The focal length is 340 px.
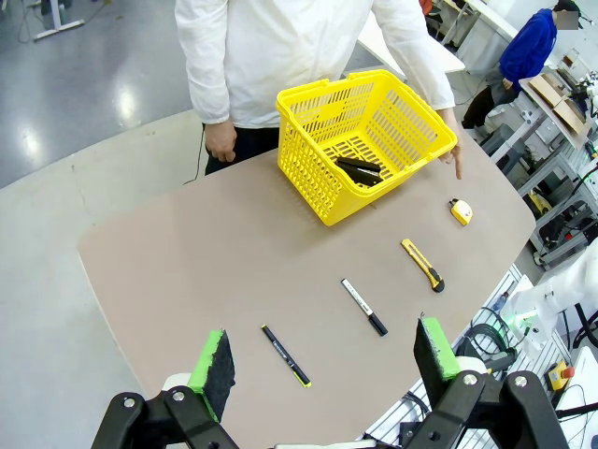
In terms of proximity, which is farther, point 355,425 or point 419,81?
point 419,81

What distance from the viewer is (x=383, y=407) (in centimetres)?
56.0

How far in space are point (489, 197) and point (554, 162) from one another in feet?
4.610

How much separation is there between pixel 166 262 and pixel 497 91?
97.76 inches

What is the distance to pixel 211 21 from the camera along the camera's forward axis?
0.520m

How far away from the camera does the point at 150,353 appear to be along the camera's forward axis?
50.6 cm

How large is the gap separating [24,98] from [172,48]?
1.179 m

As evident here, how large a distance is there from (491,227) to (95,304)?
1.529 m

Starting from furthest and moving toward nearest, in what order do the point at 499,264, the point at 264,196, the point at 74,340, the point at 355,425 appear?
the point at 74,340 → the point at 499,264 → the point at 264,196 → the point at 355,425

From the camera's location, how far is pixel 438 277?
718 mm

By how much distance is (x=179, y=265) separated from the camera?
1.942 ft

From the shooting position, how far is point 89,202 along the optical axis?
147.9 centimetres

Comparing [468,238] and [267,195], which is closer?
[267,195]

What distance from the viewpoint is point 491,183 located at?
0.966 metres

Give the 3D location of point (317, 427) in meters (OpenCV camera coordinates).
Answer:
(0.033, 0.344, 0.516)

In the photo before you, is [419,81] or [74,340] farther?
[74,340]

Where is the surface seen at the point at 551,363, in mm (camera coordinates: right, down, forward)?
(897, 475, 886)

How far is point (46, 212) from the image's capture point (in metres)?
1.379

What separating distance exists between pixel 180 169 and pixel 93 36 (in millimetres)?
1670

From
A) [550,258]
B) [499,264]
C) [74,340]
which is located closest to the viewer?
[499,264]

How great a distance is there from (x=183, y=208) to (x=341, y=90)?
416 millimetres

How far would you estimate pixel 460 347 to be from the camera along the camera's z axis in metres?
0.812

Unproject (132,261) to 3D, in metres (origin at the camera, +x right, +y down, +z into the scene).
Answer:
(-0.304, 0.060, 0.569)
